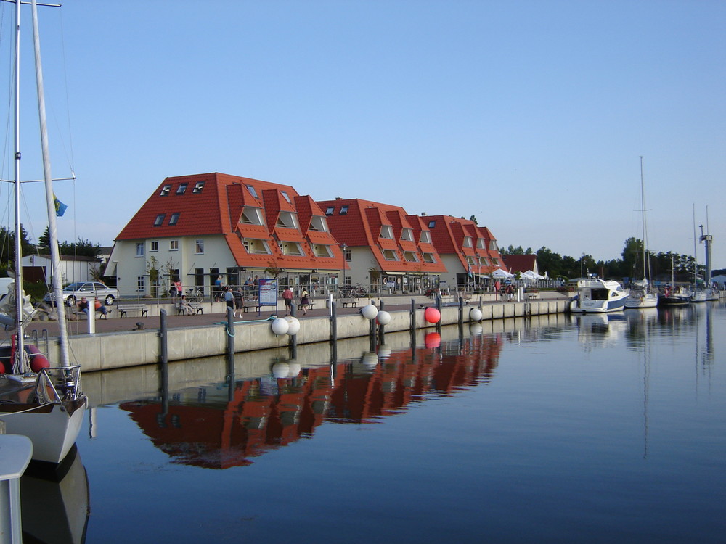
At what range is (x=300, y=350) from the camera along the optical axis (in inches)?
1102

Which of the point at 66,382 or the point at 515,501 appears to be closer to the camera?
the point at 515,501

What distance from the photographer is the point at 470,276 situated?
78875mm

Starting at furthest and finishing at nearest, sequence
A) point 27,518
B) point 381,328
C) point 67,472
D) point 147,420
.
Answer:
point 381,328, point 147,420, point 67,472, point 27,518

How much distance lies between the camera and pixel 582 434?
13477mm

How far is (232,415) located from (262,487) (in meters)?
5.46

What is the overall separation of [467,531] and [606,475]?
133 inches

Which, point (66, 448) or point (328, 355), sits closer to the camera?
point (66, 448)

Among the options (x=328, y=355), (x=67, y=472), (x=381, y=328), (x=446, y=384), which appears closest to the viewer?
(x=67, y=472)

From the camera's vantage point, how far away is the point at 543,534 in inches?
329

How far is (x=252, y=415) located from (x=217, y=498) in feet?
19.0

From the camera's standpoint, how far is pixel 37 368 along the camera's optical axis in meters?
15.3

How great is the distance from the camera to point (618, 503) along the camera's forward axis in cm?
948

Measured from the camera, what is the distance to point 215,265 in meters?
52.2

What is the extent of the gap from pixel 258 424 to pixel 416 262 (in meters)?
61.7

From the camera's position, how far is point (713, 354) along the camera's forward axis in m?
27.5

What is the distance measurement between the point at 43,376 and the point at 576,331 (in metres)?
34.0

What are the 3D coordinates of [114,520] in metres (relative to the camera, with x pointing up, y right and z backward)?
(-3.30, -3.30, -9.12)

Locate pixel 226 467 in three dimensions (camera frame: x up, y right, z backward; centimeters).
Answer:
(-323, -225, -1135)

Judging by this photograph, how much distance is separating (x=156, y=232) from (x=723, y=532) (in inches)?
2011

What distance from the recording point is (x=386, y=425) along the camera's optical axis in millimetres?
14445

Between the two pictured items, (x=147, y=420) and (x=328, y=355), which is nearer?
(x=147, y=420)

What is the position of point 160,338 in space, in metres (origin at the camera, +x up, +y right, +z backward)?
(-2.17, -6.60, -22.41)
